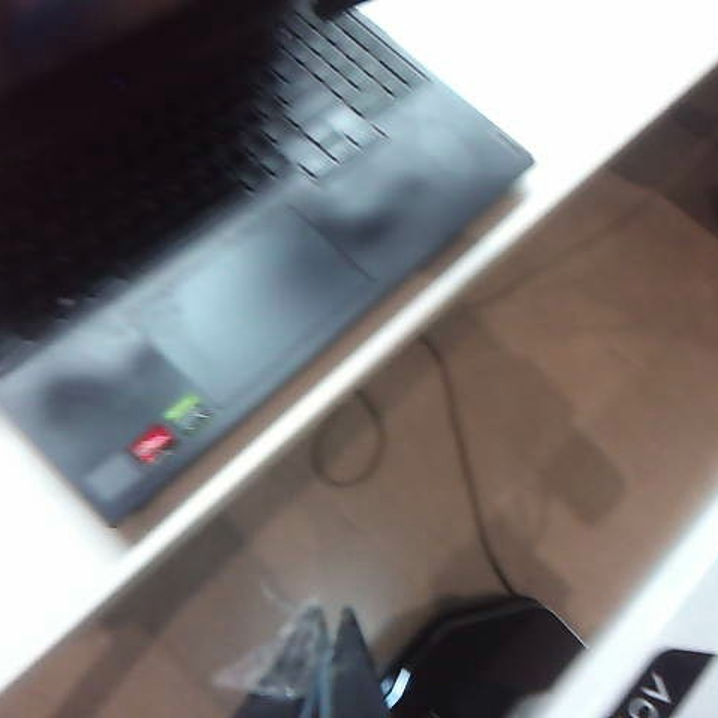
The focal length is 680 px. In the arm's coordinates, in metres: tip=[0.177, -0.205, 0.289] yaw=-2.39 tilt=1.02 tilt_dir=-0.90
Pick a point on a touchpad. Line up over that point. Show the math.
Touchpad: pixel (249, 317)
Going straight down, the gripper lands at: (296, 704)
Offset right in the image ≈ -0.044 m
Offset up in the image ≈ 0.194 m
Image right, in the arm's axes = (cos(yaw), sin(yaw)) = (cos(-2.39), sin(-2.39)) = (-0.731, -0.683)
Image up, in the arm's axes = (-sin(yaw), cos(yaw)) = (0.683, -0.731)
Move = offset right × image right + offset up × image up = -0.044 × (-0.731, -0.683) + 0.194 × (0.683, -0.731) = (0.165, -0.112) m
Goal = tip + move = (0.177, -0.205) + (0.165, -0.112) = (0.342, -0.317) m
Length of the move = √(0.165² + (-0.112)²) = 0.199 m
Already lined up (within 0.02 m)? 0.199 ≥ 0.02, so no
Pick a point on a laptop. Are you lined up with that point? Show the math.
Laptop: pixel (162, 195)
Going straight down, the gripper lands at: (296, 704)
Offset right in the image ≈ -0.105 m
Offset up in the image ≈ 0.270 m
Image right, in the arm's axes = (cos(yaw), sin(yaw)) = (cos(-2.39), sin(-2.39)) = (-0.731, -0.683)
Image up, in the arm's axes = (-sin(yaw), cos(yaw)) = (0.683, -0.731)
Move = offset right × image right + offset up × image up = -0.105 × (-0.731, -0.683) + 0.270 × (0.683, -0.731) = (0.261, -0.126) m
Goal = tip + move = (0.177, -0.205) + (0.261, -0.126) = (0.438, -0.331) m
Length of the move = √(0.261² + (-0.126)²) = 0.290 m
Lined up (within 0.02 m)? 0.290 ≥ 0.02, so no
